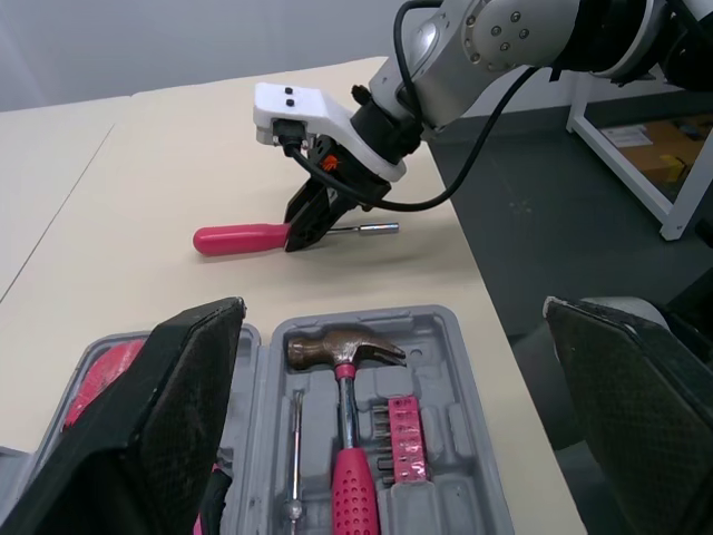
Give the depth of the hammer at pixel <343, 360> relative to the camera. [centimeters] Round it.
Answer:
26
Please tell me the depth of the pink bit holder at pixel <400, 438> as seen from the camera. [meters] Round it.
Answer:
0.23
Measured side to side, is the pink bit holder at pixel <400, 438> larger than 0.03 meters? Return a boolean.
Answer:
False
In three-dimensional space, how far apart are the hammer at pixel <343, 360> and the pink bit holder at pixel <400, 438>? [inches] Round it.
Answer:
2
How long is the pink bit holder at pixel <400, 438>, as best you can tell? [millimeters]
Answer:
45
